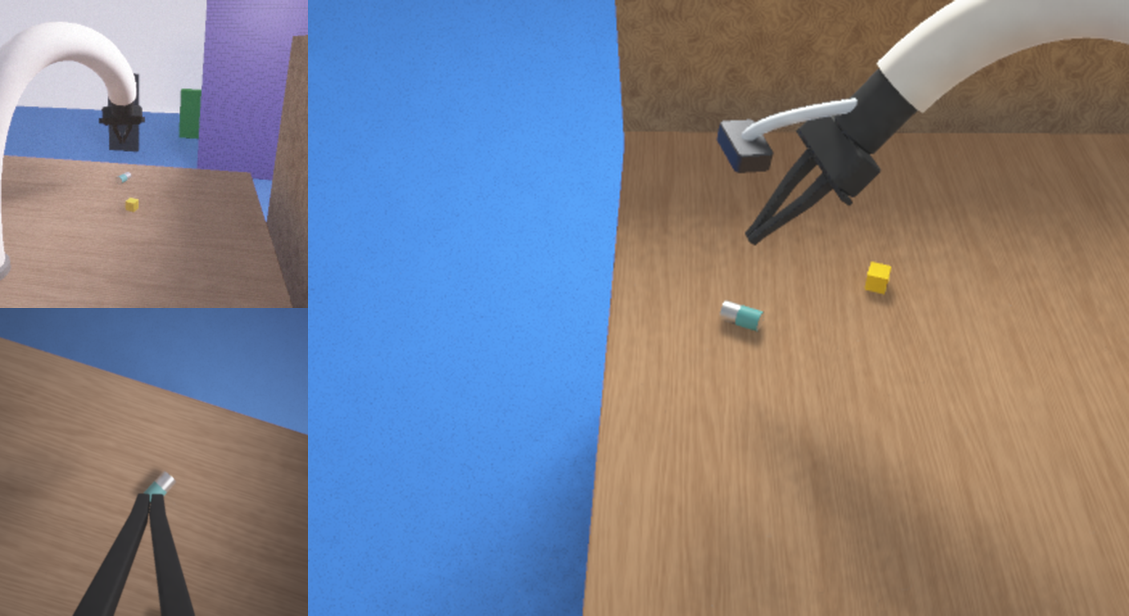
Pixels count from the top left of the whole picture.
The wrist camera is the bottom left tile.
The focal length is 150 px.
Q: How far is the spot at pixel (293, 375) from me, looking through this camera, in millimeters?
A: 976 mm
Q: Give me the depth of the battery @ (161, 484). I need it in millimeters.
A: 222 mm
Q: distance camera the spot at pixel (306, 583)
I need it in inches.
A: 8.4 in
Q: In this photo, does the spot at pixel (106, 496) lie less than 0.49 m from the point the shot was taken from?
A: yes
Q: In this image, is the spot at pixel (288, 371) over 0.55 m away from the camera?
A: yes
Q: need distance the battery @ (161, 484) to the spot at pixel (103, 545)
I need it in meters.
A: 0.129 m
